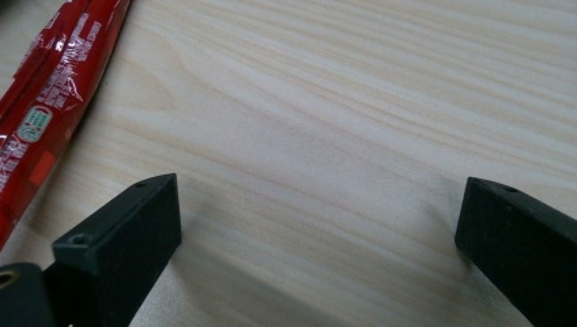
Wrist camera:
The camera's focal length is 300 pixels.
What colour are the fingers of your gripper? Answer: My gripper fingers are black.
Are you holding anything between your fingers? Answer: No, there is nothing between my fingers.
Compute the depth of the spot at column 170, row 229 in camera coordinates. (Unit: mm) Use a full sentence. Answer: From the lens, the spot at column 170, row 229 is about 77 mm away.
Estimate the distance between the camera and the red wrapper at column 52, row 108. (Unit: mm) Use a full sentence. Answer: The red wrapper at column 52, row 108 is at a depth of 97 mm.
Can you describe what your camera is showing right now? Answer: I see a pale surface with a wood-grain pattern, with my two dark gripper fingers reaching in from the lower left and right. A shiny red packet with white print lies at the upper left, partly out of view. The area between my fingers is empty.
